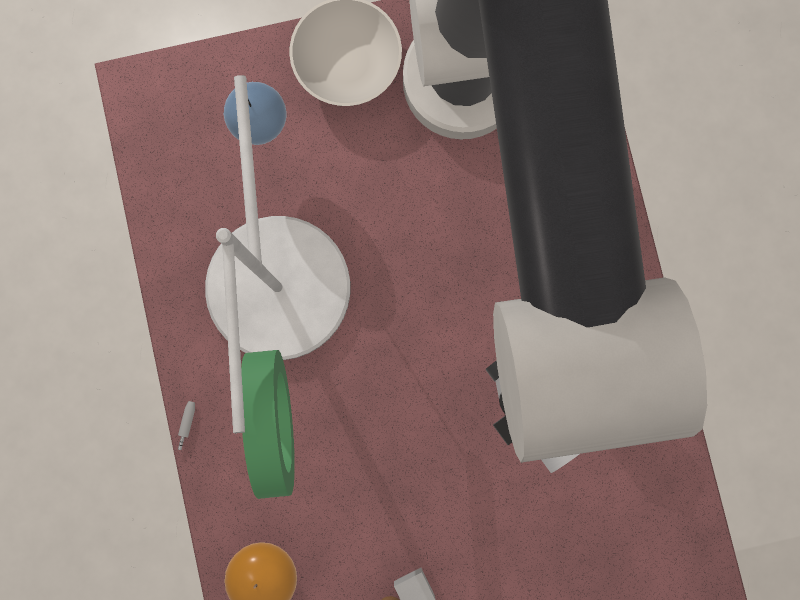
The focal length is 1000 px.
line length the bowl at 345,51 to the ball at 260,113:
159 millimeters
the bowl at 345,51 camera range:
1045 millimeters
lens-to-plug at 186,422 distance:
999 millimeters
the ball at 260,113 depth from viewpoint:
933 millimeters
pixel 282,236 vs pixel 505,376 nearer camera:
Pixel 505,376
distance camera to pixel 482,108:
1007 millimeters
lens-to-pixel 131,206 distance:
1032 millimeters
